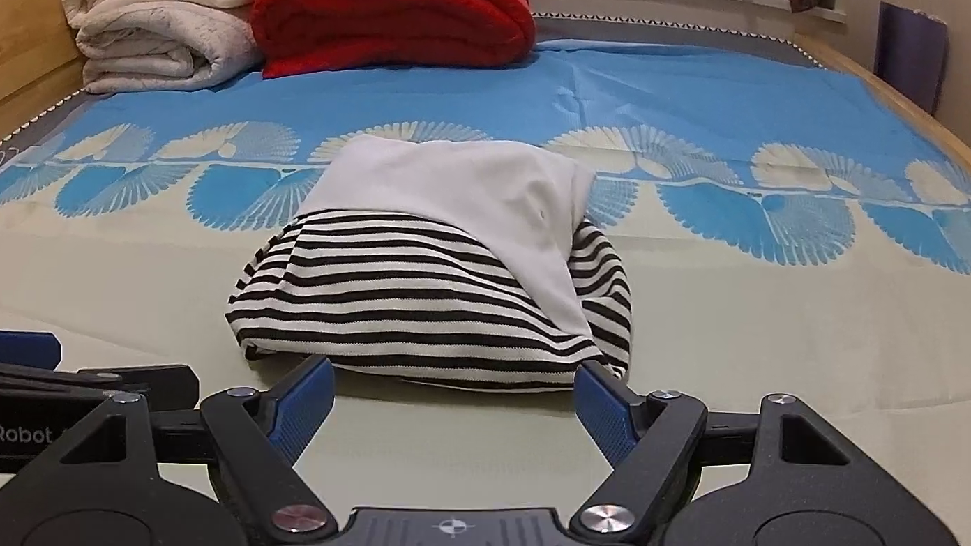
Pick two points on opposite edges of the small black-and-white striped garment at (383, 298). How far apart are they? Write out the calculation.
Real span ~ 29.9 cm
Edges: (235, 293), (630, 308)
Span in pixels = sqrt((630 - 235)**2 + (308 - 293)**2) = 395 px
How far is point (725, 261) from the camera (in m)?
0.461
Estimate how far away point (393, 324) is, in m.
0.350
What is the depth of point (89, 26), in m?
0.994
